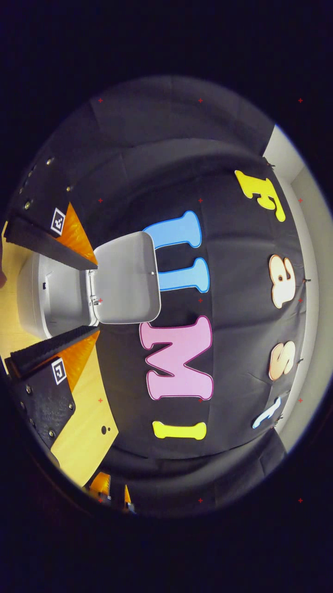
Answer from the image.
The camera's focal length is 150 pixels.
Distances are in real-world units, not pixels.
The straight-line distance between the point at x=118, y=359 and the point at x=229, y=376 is 55.6 cm.
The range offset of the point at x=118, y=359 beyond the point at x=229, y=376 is 12.6 cm.
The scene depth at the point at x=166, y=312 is 56.0 cm.
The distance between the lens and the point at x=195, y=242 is 52.3 cm.
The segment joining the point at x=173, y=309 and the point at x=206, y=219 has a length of 39.2 cm.
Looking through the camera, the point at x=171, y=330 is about 54.9 cm away.
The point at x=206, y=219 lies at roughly 51.4 cm from the camera.
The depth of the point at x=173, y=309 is 55.6 cm.
